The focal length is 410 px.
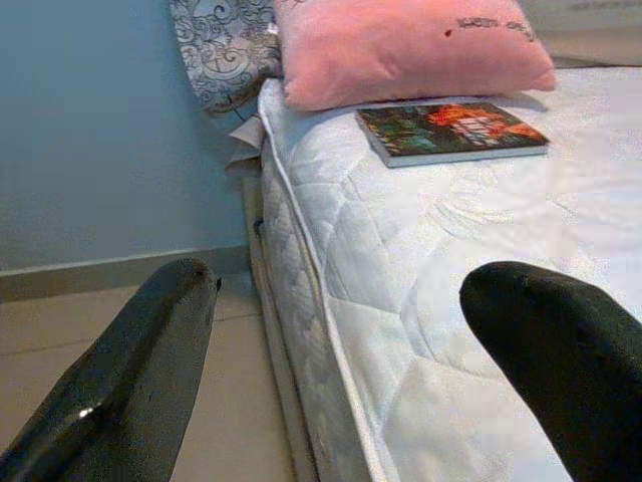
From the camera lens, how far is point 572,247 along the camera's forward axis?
1.117ft

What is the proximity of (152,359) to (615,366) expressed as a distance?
0.071m

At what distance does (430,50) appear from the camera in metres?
0.551

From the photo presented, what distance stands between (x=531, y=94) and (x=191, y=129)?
2.222 feet

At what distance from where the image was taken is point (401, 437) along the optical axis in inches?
9.18

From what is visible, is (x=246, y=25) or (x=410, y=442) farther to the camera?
(x=246, y=25)

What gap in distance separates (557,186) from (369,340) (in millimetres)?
276

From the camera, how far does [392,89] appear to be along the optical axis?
0.570 meters

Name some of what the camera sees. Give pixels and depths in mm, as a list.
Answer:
- pillow (401, 45): 546 mm
- book (450, 131): 504 mm

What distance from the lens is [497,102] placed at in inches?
23.48

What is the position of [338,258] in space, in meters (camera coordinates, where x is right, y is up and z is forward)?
(0.017, -0.021, 0.387)

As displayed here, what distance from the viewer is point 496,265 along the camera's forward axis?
95 millimetres

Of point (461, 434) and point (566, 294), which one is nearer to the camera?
point (566, 294)

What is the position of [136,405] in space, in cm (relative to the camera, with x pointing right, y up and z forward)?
(-2.7, -2.5, 6.0)

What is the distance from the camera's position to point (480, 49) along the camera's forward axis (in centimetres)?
55.6

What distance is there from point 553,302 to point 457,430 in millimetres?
182

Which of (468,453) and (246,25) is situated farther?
(246,25)

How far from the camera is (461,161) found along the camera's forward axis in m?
0.466
